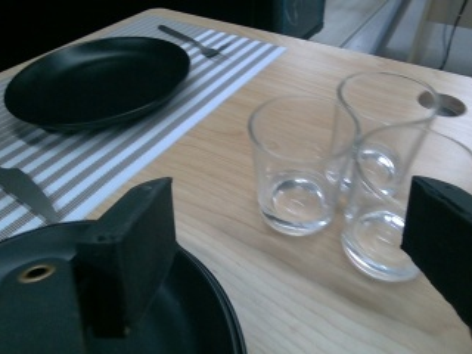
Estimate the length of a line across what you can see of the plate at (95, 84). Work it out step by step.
Real span ≈ 20.5 cm
Opposite edges: (6, 104), (189, 62)
Span in the image = √((189 − 6)² + (104 − 62)²) = 188 px
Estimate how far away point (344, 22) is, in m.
2.215
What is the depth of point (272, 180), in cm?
21.0
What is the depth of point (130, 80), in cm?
41.3
